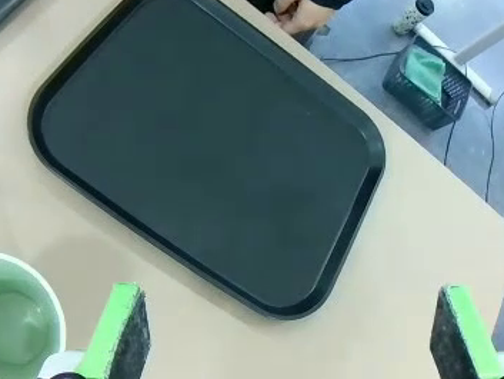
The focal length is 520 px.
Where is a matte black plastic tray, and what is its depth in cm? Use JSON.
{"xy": [180, 119], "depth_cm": 51.0}
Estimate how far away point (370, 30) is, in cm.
186.3
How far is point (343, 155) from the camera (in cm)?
58.5
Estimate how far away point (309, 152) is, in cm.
56.6
